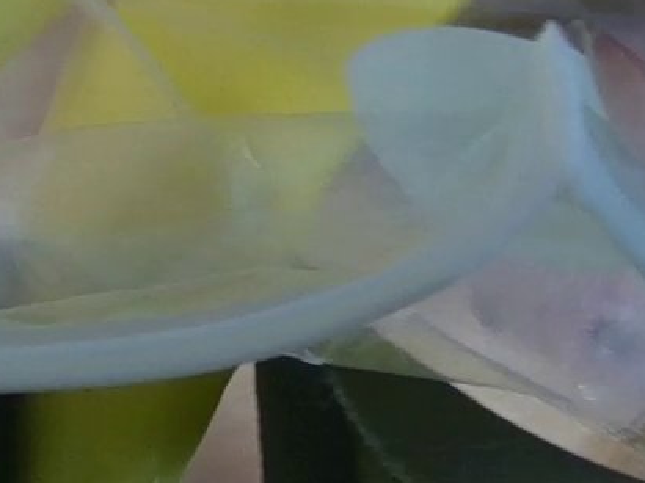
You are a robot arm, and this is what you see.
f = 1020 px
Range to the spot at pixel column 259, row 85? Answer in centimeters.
about 15.3 cm
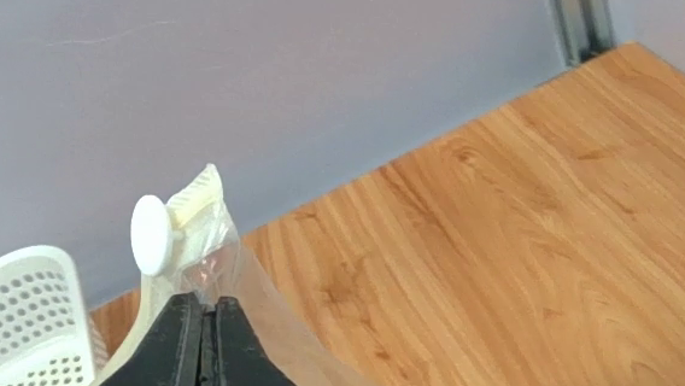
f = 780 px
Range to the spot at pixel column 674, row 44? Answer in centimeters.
about 58.3 cm
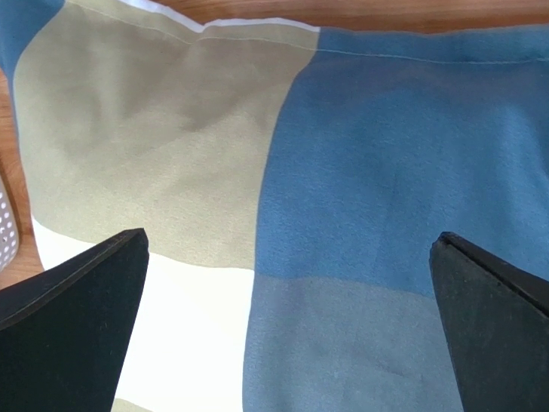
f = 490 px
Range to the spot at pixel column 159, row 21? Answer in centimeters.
about 33.9 cm
